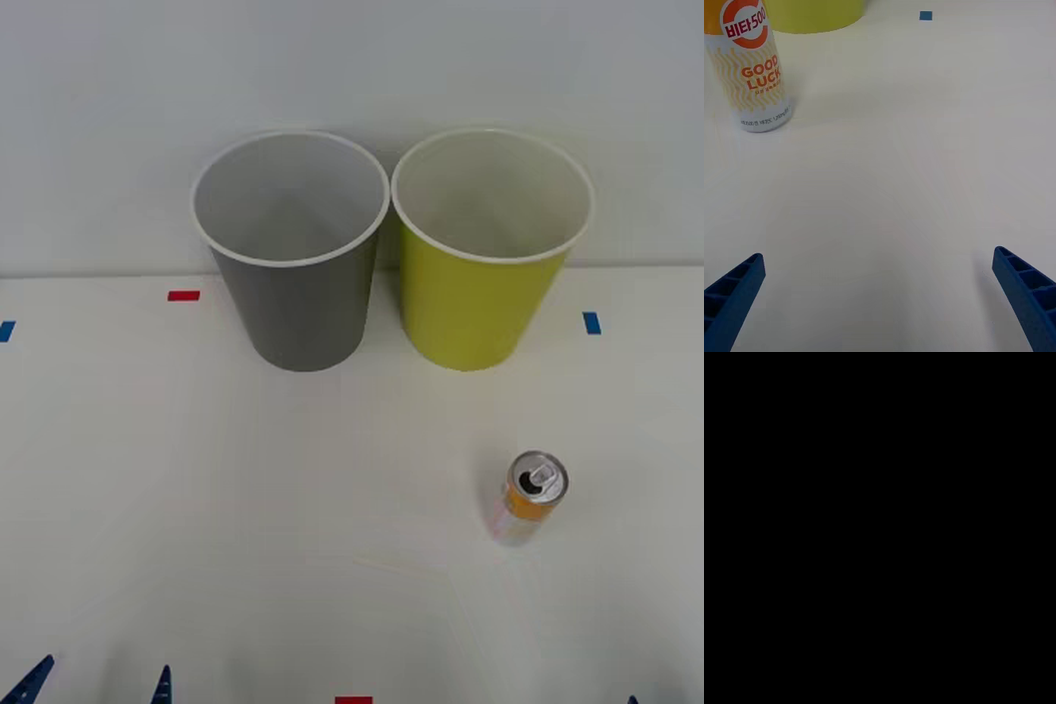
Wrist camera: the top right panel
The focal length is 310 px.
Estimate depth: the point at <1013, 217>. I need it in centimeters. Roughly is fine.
Looks like 20 cm.
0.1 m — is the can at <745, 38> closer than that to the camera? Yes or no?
no
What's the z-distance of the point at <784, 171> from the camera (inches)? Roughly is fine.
9 in.
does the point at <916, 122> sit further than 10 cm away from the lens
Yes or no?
yes
